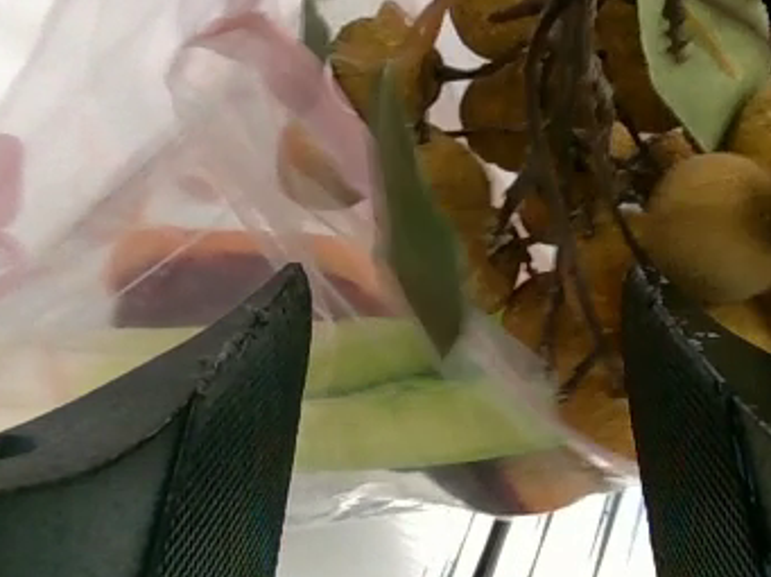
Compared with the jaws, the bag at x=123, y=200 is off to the left.
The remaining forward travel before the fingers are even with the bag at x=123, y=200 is 205 millimetres.
